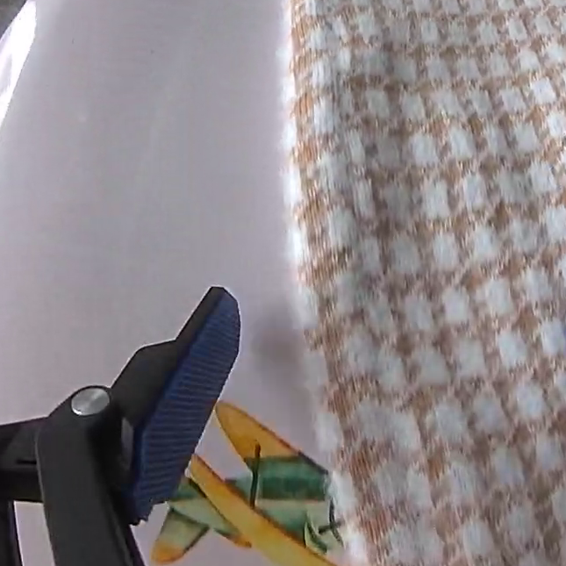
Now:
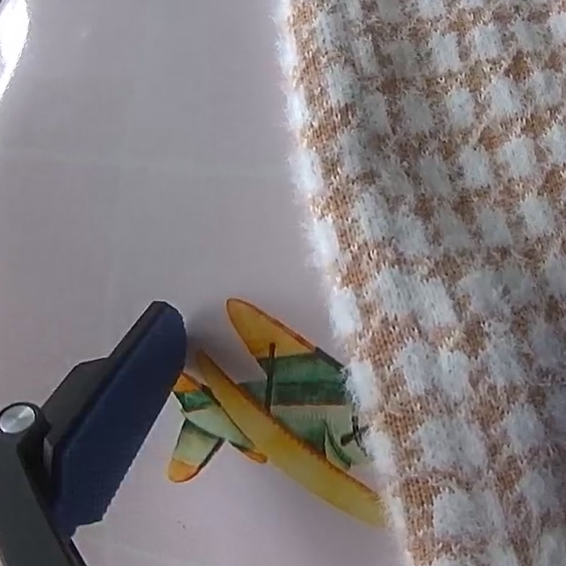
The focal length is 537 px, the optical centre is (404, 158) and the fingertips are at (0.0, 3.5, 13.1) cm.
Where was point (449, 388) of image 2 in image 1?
[414, 500]
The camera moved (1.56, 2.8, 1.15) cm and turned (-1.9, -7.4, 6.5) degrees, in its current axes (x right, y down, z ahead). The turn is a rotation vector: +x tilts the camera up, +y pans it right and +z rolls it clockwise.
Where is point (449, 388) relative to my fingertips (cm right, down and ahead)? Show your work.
In image 1: (414, 500)
Lens distortion: too large to triangulate
Depth ≈ 8.3 cm
Right of the camera ≈ 0.7 cm
Down from the camera ≈ 3.8 cm
Offset = (right, down, depth) - fingertips = (0.7, 3.8, 8.3) - (0.0, 3.5, 13.1) = (0.7, 0.3, -4.8) cm
Is that point where the fingertips would close? maybe
